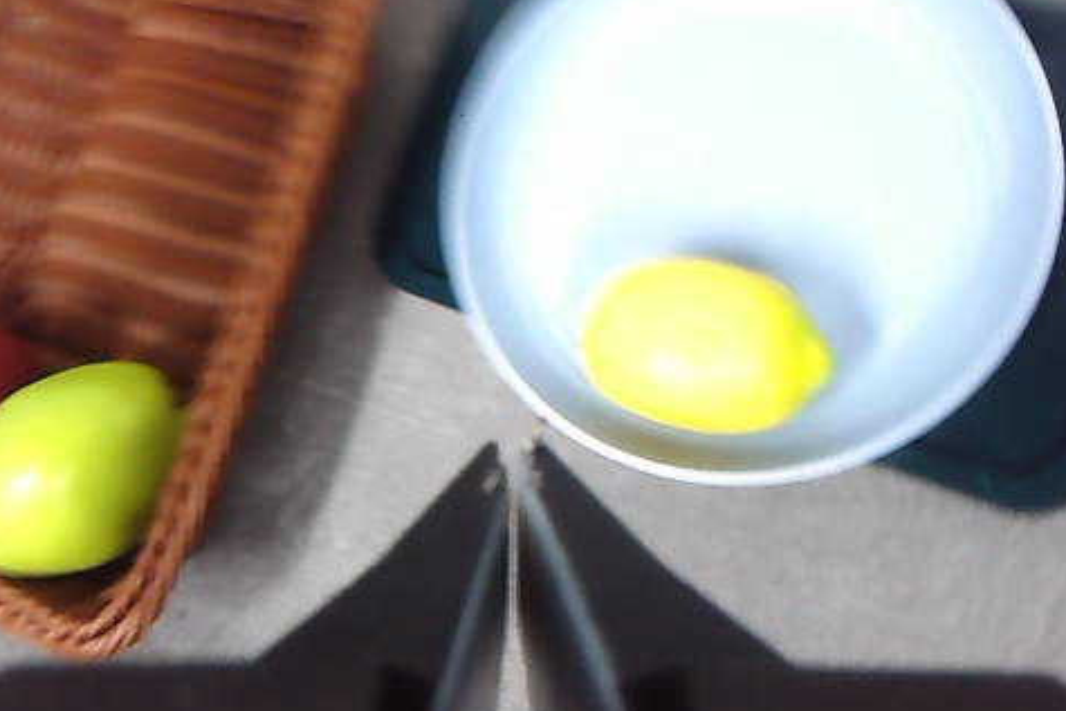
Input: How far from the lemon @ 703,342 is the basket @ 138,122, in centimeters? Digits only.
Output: 29.0
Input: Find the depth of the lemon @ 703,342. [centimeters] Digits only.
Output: 29.4
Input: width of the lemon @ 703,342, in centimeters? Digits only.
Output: 5.3
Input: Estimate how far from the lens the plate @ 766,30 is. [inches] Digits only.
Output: 14.1
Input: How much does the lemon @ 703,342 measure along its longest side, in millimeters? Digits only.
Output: 74
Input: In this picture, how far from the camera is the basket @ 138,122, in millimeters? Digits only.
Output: 456
